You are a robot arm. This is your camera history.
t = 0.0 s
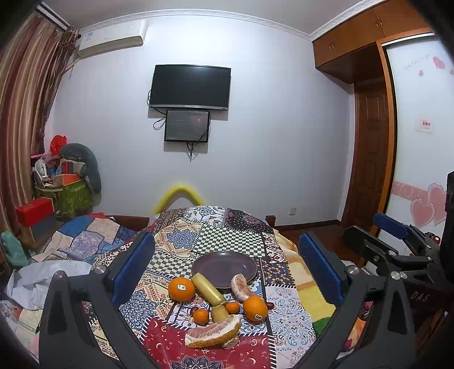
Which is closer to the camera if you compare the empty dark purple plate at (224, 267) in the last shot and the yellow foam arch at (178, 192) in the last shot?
The empty dark purple plate.

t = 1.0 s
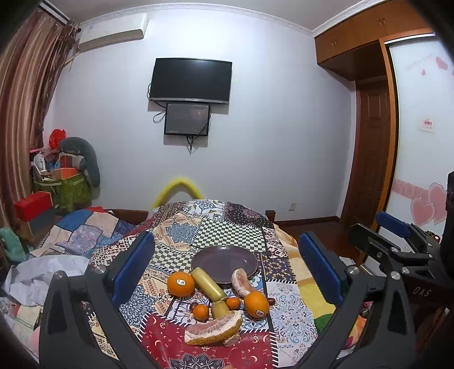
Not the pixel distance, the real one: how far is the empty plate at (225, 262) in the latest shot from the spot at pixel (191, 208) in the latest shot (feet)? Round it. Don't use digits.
One foot.

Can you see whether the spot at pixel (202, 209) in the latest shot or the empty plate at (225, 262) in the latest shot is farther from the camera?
The spot at pixel (202, 209) in the latest shot.

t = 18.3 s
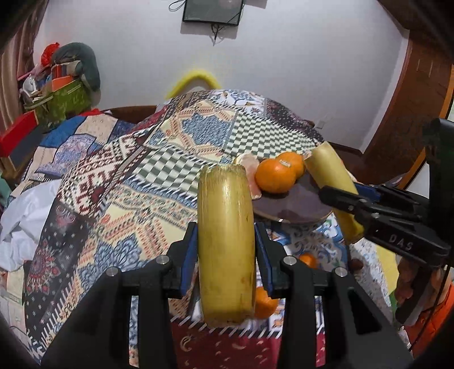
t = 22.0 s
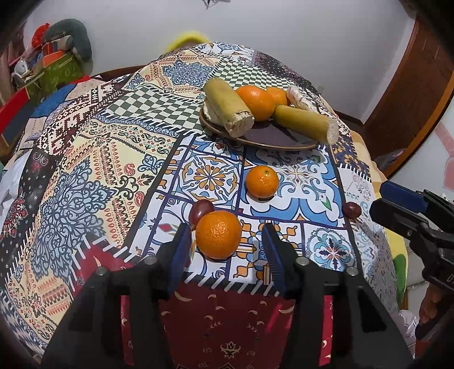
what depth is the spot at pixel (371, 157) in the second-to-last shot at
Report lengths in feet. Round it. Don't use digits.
Five feet.

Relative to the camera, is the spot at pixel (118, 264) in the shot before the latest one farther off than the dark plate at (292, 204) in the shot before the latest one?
No.

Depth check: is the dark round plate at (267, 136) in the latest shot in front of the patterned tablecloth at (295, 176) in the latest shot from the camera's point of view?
No.

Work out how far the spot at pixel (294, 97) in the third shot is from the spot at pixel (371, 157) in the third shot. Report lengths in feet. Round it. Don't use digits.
Four feet.

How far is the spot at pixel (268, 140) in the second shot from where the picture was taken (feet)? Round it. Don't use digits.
Five feet.

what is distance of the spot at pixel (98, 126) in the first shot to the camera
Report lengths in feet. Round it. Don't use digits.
Four feet.

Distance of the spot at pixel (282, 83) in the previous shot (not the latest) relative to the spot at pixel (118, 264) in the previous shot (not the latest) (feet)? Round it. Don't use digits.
Five feet.

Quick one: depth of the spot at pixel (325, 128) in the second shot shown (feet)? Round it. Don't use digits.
Six feet.

